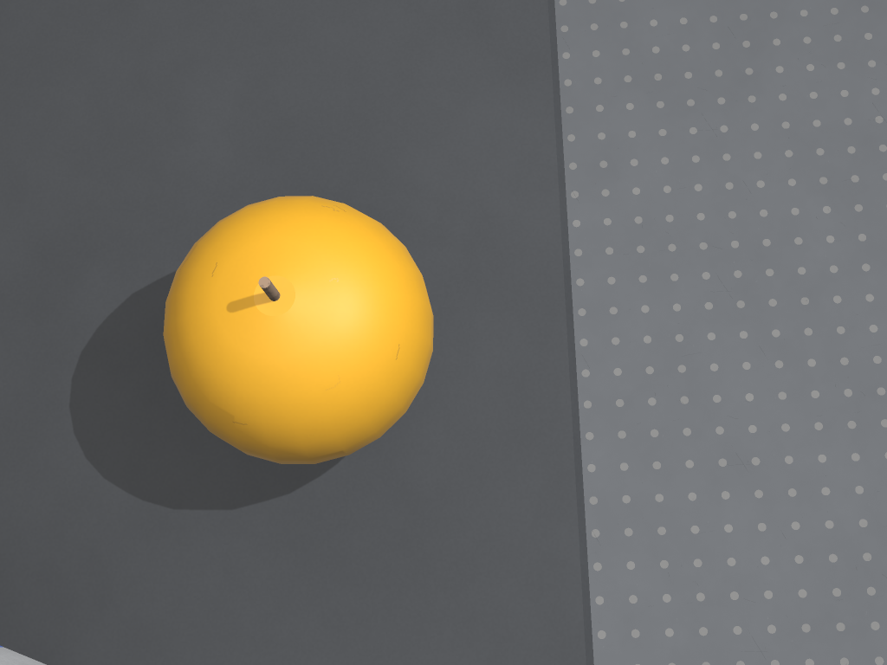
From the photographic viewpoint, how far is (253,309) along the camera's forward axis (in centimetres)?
27.0

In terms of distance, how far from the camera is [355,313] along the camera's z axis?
272 millimetres

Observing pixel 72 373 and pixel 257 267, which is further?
pixel 72 373

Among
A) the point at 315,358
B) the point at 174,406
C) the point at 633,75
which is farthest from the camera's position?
the point at 633,75

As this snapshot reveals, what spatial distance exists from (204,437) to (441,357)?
2.59 inches

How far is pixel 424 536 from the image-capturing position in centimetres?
31.3

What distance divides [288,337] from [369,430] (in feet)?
0.105

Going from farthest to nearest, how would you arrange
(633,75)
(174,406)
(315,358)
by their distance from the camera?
1. (633,75)
2. (174,406)
3. (315,358)

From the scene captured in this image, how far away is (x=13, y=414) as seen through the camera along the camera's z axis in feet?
1.083

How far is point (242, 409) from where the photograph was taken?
0.274m

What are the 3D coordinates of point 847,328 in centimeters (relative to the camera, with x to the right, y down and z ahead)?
(38.1, -0.4, 115.9)

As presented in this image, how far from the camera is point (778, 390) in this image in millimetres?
1149

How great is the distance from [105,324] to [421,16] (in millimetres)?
124

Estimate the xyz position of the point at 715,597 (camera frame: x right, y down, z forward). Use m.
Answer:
(0.244, 0.239, 1.107)

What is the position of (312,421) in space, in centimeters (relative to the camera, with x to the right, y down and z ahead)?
(-2.9, 2.0, 27.4)

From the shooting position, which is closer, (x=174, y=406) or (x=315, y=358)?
(x=315, y=358)

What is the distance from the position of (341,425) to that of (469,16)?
0.135 m

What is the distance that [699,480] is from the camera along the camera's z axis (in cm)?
113.4

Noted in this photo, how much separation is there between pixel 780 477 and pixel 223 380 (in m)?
0.937

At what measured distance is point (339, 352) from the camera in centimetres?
27.0

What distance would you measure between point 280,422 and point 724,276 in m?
0.960

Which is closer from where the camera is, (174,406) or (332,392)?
(332,392)

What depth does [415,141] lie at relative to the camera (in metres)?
0.341
